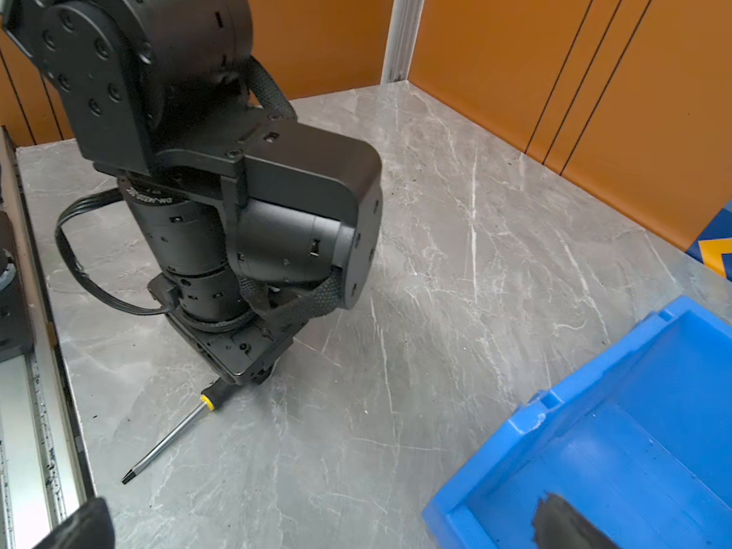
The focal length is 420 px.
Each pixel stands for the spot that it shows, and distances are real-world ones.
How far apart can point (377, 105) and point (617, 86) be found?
0.37m

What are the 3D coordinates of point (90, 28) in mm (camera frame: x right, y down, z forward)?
(-93, -77, 134)

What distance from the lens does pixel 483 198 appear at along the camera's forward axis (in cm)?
61.8

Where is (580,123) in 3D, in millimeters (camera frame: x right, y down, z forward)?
(327, -219, 694)

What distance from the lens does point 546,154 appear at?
75.2 cm

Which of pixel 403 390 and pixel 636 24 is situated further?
pixel 636 24

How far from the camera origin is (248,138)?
171 millimetres

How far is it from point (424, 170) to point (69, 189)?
0.48 m

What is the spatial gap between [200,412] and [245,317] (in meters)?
0.10

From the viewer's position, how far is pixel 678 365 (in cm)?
34.8

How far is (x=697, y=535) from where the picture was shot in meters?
0.33

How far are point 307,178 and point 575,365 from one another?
0.36m

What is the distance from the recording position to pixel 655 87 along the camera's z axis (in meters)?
0.60

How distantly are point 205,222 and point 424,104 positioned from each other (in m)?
0.70

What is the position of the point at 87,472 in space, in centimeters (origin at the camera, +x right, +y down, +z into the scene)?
(-19.5, 13.0, 27.7)

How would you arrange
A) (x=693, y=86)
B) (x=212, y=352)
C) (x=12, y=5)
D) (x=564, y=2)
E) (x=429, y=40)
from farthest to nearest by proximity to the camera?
(x=429, y=40)
(x=564, y=2)
(x=693, y=86)
(x=212, y=352)
(x=12, y=5)

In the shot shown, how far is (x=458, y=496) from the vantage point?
248 millimetres

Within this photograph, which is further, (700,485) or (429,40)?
(429,40)

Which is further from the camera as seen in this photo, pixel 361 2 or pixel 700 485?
pixel 361 2

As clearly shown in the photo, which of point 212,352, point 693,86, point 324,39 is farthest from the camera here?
point 324,39

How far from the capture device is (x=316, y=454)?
316 millimetres

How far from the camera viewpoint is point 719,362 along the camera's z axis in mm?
327

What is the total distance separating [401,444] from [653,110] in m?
0.56
